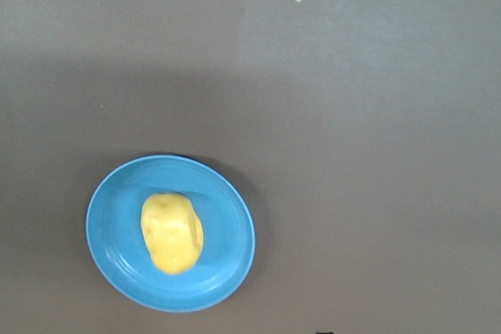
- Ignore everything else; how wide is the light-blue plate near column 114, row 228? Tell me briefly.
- Around 19.7 centimetres across.
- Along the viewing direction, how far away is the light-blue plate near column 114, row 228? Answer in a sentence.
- That's 46.6 centimetres.
